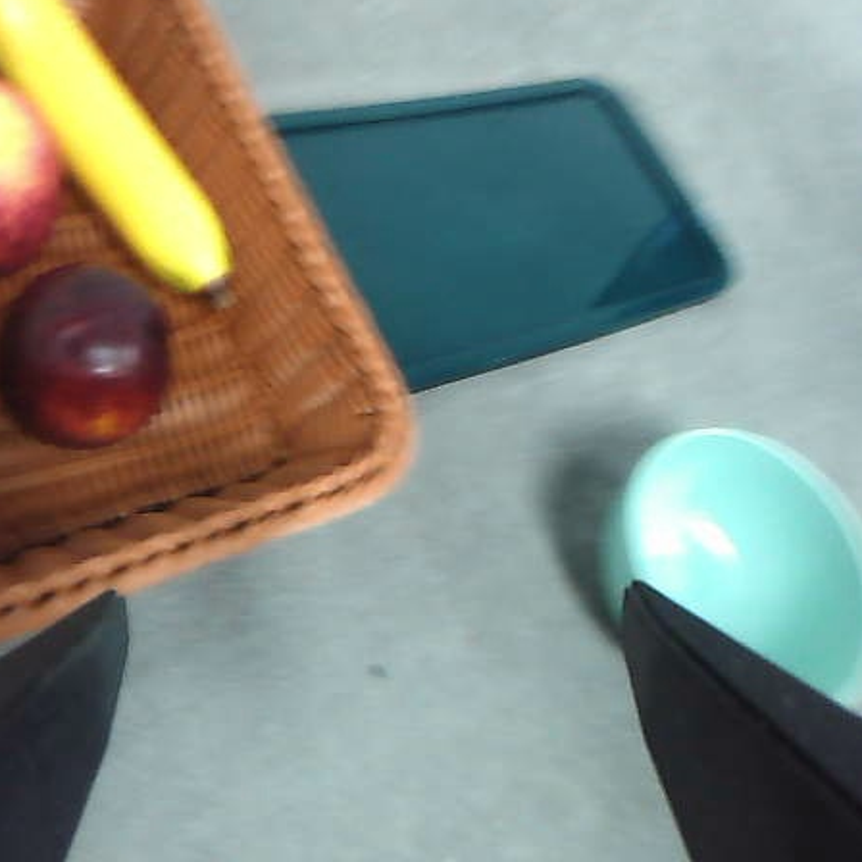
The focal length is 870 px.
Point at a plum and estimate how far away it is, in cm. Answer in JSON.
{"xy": [89, 351], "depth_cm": 29.2}
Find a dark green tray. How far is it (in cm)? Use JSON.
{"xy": [499, 228], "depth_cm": 47.2}
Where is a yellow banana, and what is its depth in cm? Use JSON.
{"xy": [77, 101], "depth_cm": 35.0}
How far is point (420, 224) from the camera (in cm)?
45.4
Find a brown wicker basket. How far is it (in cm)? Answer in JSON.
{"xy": [328, 460], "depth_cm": 32.9}
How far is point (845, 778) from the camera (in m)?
0.075
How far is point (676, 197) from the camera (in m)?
0.530
